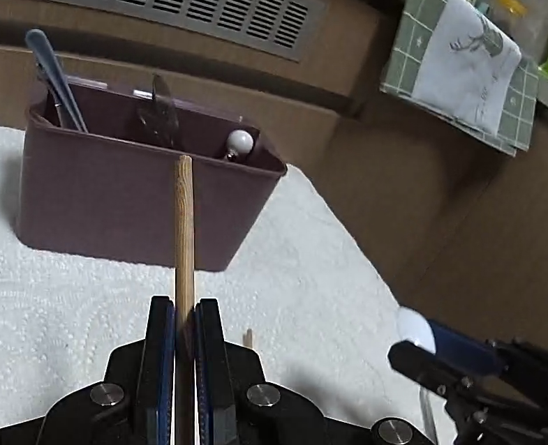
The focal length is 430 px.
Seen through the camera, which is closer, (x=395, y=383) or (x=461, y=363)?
(x=461, y=363)

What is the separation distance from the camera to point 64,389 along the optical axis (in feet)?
0.699

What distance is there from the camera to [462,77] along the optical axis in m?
0.633

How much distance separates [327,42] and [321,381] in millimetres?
395

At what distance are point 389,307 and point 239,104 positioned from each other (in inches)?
11.43

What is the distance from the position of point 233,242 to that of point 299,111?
27.7 cm

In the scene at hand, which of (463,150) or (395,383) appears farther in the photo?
(463,150)

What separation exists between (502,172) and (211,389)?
2.995 feet

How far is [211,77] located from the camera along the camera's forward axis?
1.538ft

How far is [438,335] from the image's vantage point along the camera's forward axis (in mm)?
240

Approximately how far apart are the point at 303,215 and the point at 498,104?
514 millimetres

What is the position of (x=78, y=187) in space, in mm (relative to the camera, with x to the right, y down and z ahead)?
(-128, -22, 261)

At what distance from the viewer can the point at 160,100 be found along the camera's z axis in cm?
30.8

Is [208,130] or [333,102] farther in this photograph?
[333,102]

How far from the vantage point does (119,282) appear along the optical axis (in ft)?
0.980

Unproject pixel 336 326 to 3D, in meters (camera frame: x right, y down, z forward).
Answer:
(0.058, 0.092, 0.375)

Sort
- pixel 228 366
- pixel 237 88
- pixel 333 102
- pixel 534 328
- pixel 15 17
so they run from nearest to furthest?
pixel 228 366 → pixel 15 17 → pixel 237 88 → pixel 333 102 → pixel 534 328

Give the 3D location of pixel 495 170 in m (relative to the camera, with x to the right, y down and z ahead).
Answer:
(0.489, -0.102, 0.842)

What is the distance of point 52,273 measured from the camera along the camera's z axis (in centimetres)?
27.2

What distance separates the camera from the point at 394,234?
2.936 ft

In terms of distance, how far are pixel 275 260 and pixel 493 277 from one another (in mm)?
648

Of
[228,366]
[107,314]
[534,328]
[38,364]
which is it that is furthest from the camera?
[534,328]

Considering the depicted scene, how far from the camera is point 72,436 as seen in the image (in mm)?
63
